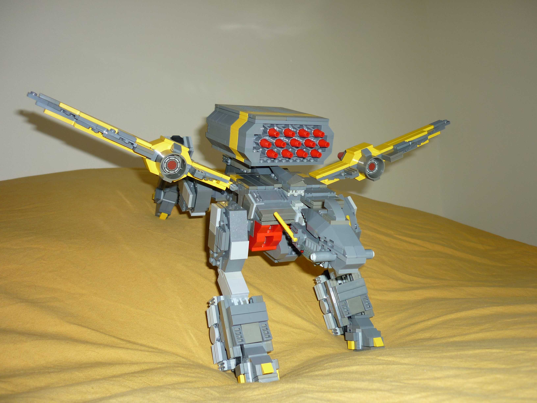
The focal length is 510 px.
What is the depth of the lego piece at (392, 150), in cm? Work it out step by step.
Edge pixels: (310, 172), (439, 134)
True size ~ 14.9 cm
Apparent size = sqrt((439 - 310)**2 + (172 - 134)**2) = 134 px
Depth = focal length * true size / apparent size = 510 * 14.9 / 134 = 56.7 cm
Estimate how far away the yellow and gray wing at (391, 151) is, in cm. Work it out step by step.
Edge pixels: (309, 173), (439, 134)
True size ~ 15.0 cm
Apparent size = sqrt((439 - 309)**2 + (173 - 134)**2) = 136 px
Depth = focal length * true size / apparent size = 510 * 15.0 / 136 = 56.2 cm
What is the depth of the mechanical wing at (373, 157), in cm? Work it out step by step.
Edge pixels: (309, 172), (439, 133)
True size ~ 15.1 cm
Apparent size = sqrt((439 - 309)**2 + (172 - 133)**2) = 136 px
Depth = focal length * true size / apparent size = 510 * 15.1 / 136 = 56.6 cm
